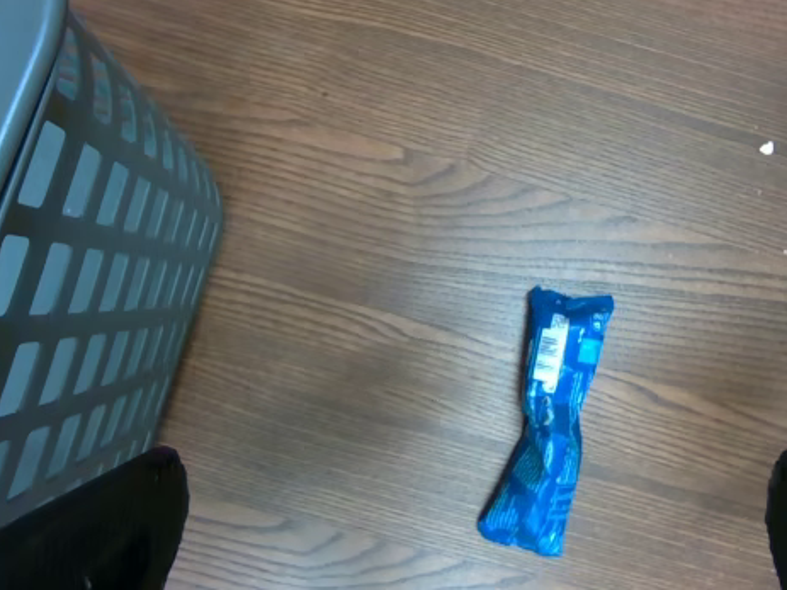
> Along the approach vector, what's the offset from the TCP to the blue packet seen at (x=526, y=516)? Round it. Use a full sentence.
The approach-axis offset between the TCP and the blue packet seen at (x=526, y=516) is 20 centimeters.
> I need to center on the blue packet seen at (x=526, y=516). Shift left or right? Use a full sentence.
Relative to my fingers, the blue packet seen at (x=526, y=516) is on my right.
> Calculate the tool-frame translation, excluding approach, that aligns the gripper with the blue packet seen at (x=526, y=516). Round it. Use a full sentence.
The alignment correction needed for the blue packet seen at (x=526, y=516) in the end effector's frame is 4 centimeters to the right and 24 centimeters down.
